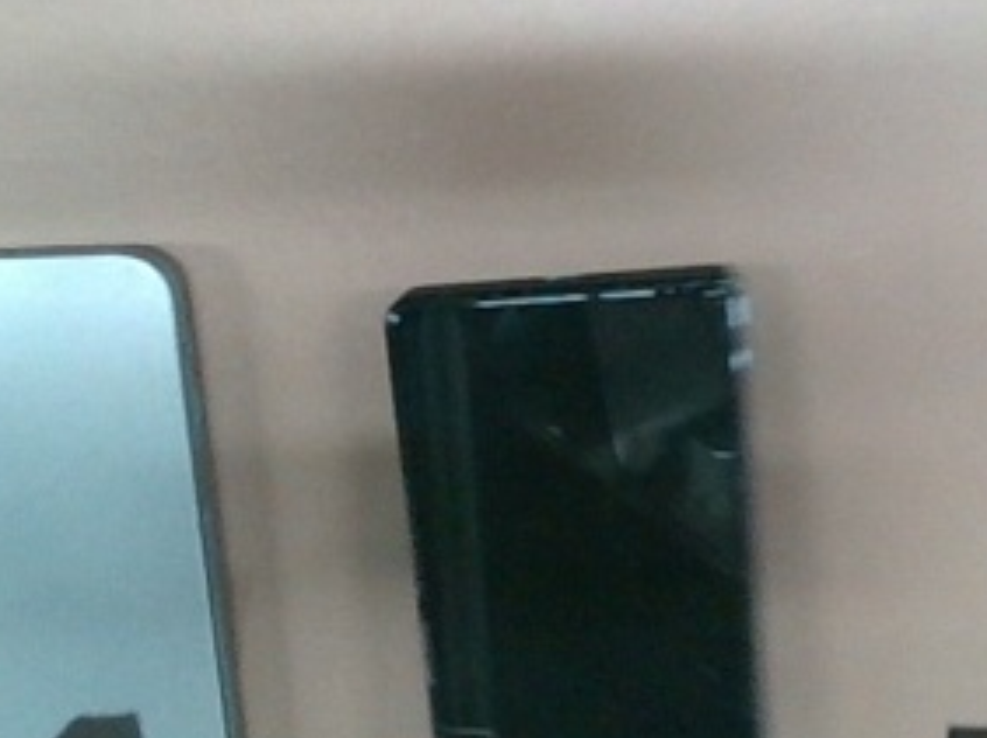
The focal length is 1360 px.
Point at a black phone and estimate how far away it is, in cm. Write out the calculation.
Pixel: (575, 452)
Edge pixels: (424, 623), (749, 607)
Size in pixels = sqrt((749 - 424)^2 + (623 - 607)^2) = 325 px
Actual size: about 6.9 cm
Depth = focal length * actual size / size in pixels = 1360 * 6.9 / 325 = 28.9 cm
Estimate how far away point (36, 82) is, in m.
0.27
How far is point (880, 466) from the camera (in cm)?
28.9
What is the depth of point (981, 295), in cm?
28.0
